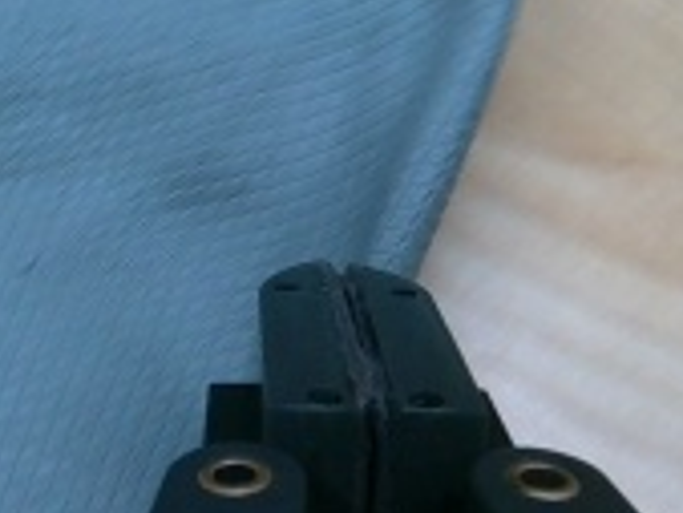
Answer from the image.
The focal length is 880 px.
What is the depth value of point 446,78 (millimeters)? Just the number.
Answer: 156
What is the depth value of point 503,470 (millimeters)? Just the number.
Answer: 74
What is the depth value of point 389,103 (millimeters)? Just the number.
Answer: 156
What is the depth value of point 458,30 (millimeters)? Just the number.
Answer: 161
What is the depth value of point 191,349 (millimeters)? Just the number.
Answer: 129
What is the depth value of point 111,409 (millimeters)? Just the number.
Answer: 120
